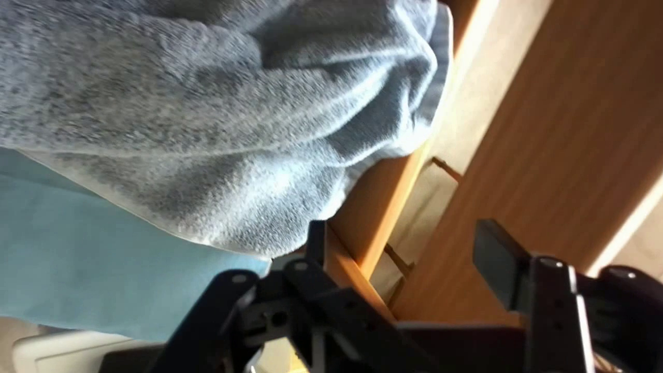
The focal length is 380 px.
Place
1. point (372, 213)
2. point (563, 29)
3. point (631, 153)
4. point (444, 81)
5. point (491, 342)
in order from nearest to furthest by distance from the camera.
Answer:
point (491, 342) → point (631, 153) → point (563, 29) → point (444, 81) → point (372, 213)

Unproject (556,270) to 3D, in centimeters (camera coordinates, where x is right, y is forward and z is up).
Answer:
(6.8, 11.7, -2.5)

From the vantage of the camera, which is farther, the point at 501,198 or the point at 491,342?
the point at 501,198

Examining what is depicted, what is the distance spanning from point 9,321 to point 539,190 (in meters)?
0.56

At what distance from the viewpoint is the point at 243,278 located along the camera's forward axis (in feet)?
0.37

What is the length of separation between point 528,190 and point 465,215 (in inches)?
2.53

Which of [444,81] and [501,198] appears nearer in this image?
[501,198]

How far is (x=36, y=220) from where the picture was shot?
328 millimetres

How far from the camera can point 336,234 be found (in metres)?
0.51

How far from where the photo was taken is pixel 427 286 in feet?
1.25

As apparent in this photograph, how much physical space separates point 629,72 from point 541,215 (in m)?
0.11

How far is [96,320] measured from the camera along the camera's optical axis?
1.266 feet

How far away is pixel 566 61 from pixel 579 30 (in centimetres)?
2.2

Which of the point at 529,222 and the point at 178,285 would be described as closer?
the point at 529,222

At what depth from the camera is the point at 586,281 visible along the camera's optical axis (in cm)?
12.0

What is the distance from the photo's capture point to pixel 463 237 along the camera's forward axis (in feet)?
1.16

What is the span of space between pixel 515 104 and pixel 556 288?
256 mm

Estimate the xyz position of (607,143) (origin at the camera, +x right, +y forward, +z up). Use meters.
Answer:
(0.186, 0.258, 0.031)

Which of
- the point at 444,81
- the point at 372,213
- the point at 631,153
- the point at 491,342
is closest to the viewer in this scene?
the point at 491,342

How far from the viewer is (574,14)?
0.926 feet

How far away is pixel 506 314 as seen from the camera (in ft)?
1.03

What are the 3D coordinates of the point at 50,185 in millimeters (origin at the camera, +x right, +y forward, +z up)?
(-239, 320, 3)

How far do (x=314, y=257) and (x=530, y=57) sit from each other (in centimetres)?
27.9
